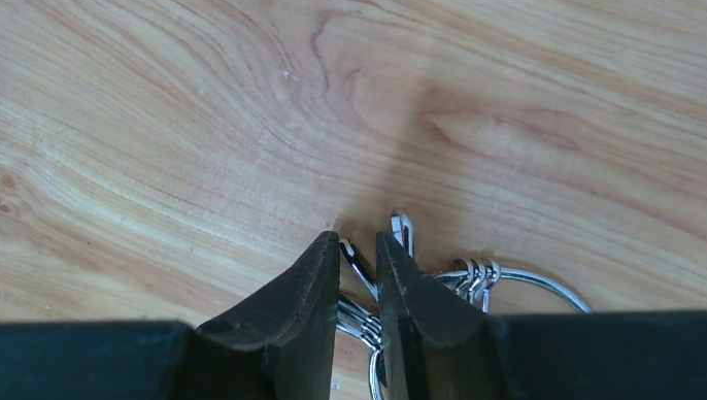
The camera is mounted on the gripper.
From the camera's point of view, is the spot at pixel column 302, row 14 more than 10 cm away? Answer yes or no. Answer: Yes
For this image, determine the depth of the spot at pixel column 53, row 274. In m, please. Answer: I'd say 0.176 m.
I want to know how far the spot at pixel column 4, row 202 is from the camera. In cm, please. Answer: Approximately 17.0 cm.
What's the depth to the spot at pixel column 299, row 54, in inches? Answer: It's about 5.5 in away.
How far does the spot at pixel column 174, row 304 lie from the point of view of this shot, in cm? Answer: The camera is 17.1 cm from the spot at pixel column 174, row 304.
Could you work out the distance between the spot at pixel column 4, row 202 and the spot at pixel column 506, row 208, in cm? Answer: Approximately 18.5 cm.
